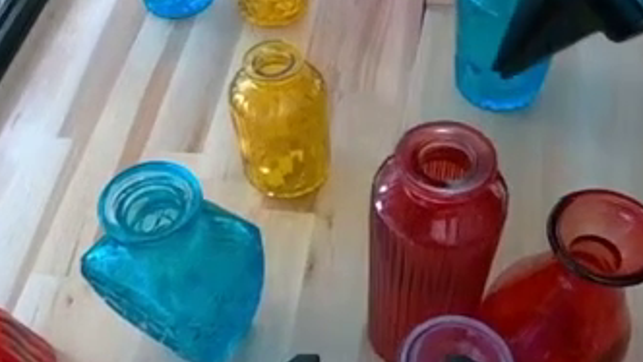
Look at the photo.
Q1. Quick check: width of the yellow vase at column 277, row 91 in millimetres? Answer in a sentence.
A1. I'd put it at 58 millimeters.

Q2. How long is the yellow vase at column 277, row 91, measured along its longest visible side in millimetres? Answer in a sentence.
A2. That's around 100 millimeters.

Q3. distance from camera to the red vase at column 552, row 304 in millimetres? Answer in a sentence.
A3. It's about 257 millimeters away.

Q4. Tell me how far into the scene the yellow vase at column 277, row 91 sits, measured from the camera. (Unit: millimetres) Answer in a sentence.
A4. That's 364 millimeters.

